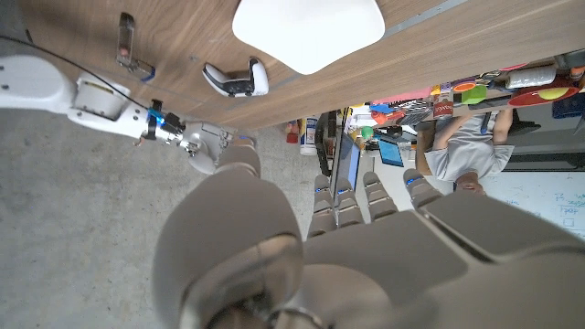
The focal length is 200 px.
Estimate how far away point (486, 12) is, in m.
0.32
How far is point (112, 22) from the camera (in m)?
0.38
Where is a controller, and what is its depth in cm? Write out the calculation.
Pixel: (236, 79)
Edges: (209, 82), (267, 75)
Span in the image = √((267 − 209)² + (82 − 75)²) = 58 px
True span ≈ 15.1 cm
Depth = focal length × true span ÷ span in the image = 200 × 15.1 ÷ 58 = 52.1 cm
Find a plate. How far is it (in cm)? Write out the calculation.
Pixel: (307, 33)
Edges: (236, 37), (382, 37)
Span in the image = 382 − 236 = 146 px
True span ≈ 25.3 cm
Depth = focal length × true span ÷ span in the image = 200 × 25.3 ÷ 146 = 34.7 cm
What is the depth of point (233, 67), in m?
0.51
